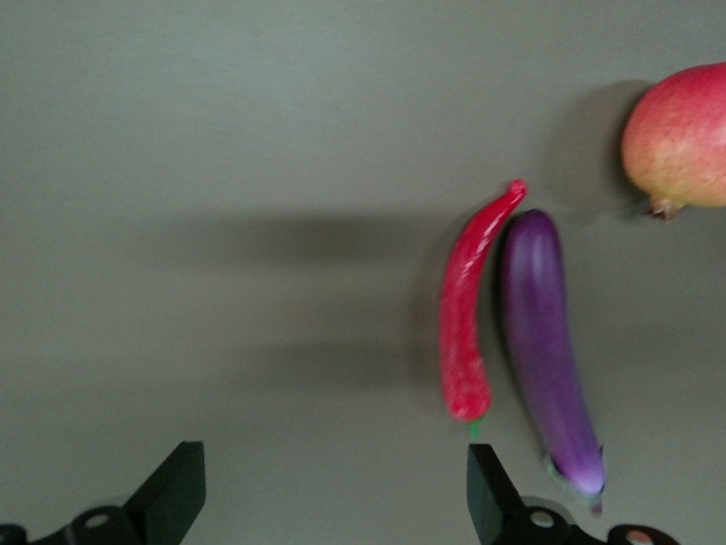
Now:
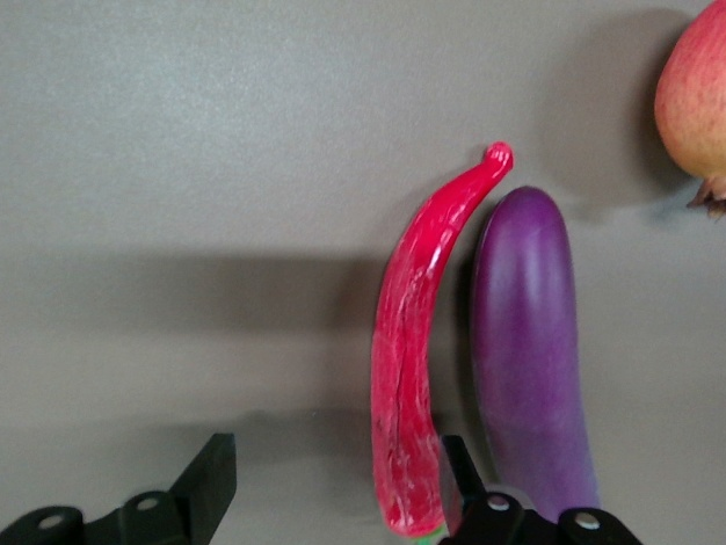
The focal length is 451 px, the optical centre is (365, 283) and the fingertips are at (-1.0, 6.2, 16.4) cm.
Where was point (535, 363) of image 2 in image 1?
[540, 316]
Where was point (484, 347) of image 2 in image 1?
[508, 307]
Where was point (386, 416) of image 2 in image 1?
[450, 348]
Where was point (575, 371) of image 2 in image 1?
[565, 320]
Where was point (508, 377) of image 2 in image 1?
[524, 324]
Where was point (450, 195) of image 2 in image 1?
[486, 216]
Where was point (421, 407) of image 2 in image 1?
[471, 343]
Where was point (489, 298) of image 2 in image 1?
[511, 279]
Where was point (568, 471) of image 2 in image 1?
[562, 377]
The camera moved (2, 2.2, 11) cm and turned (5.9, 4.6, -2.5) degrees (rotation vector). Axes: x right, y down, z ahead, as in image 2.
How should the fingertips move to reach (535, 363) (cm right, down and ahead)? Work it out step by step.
Match in image 1: (540, 316)
Lens distortion: small
Without the rotation = (540, 316) rotated by (-5.9, -4.6, 2.5) degrees = (499, 368)
Disparity in x = 499 − 535 = -36 px
Pixels from centre = 499 − 365 = 134 px
Depth = (focal length × move right − pixels from centre × move ahead) ÷ disparity = (451 × 2 − 134 × 11) ÷ (-36) = (902 − 1474) ÷ (-36) = -572 ÷ (-36) = 15.9 cm
Right of the camera = (x − centre x) × depth ÷ focal length = (535 − 365) × 15.9 ÷ 451 = 6.0 cm
Down from the camera = (y − centre y) × depth ÷ focal length = (363 − 283) × 15.9 ÷ 451 = 2.8 cm
From the fingertips = (right, down, depth) − fingertips = (6.0, 2.8, 15.9) − (-1.0, 6.2, 16.4) = (7.0, -3.4, -0.5) cm
Would closing now pinch that exact spot? no
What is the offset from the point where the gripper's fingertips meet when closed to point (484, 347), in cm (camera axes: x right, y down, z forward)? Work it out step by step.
Match in image 1: (508, 307)
Lens distortion: small, but the parallax is too slight for a reliable depth
Estimated depth ≈ 16.3 cm
Right of the camera = (x − centre x) × depth ÷ focal length = (484 − 365) × 16.3 ÷ 451 = 4.3 cm
Down from the camera = (y − centre y) × depth ÷ focal length = (347 − 283) × 16.3 ÷ 451 = 2.3 cm
From the fingertips = (right, down, depth) − fingertips = (4.3, 2.3, 16.3) − (-1.0, 6.2, 16.4) = (5.3, -3.9, -0.1) cm
Would closing now pinch that exact spot? no
